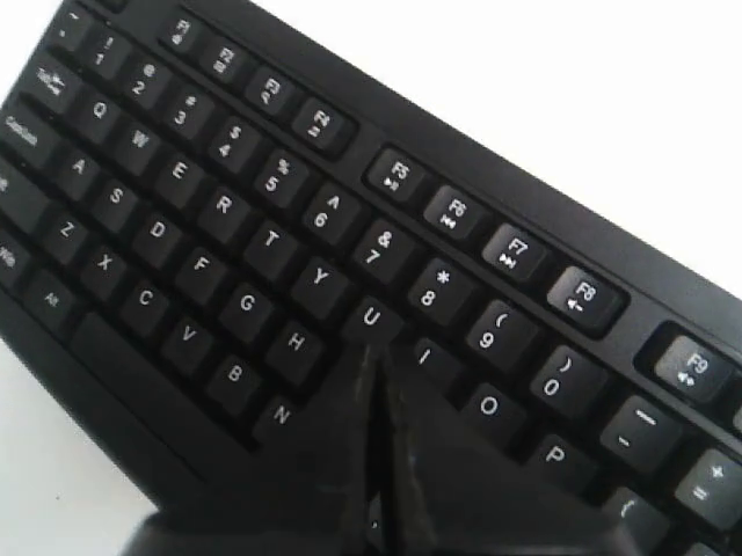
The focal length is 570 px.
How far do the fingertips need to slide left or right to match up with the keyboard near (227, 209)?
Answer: 4.4cm to the left
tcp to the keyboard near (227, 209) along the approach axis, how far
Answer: 6.6cm
